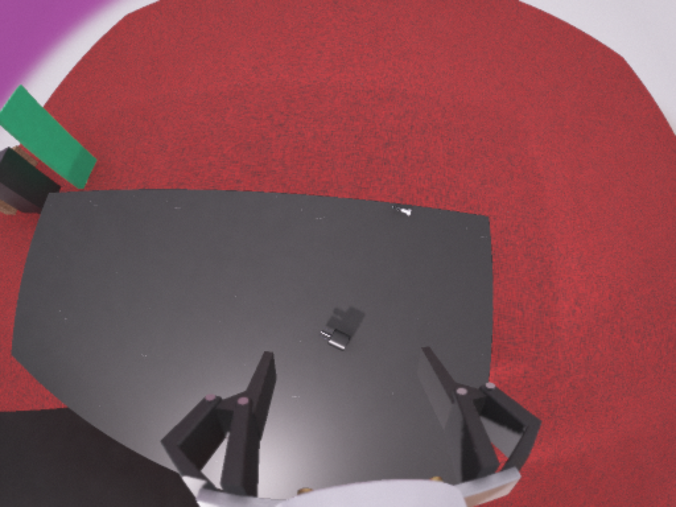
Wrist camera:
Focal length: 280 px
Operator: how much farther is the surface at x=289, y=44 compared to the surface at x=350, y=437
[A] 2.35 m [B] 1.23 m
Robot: [B]
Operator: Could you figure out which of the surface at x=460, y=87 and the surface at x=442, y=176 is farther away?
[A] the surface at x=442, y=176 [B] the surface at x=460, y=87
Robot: [B]
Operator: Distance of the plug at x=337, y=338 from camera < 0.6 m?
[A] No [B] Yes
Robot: [B]
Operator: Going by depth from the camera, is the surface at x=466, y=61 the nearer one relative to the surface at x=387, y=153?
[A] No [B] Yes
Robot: [A]
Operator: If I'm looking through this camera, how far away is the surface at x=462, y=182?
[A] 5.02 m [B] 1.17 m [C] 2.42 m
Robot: [B]
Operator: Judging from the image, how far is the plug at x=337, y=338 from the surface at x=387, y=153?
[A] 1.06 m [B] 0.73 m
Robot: [A]
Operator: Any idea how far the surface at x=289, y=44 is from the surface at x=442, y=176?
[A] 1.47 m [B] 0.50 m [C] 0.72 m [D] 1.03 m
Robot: [A]
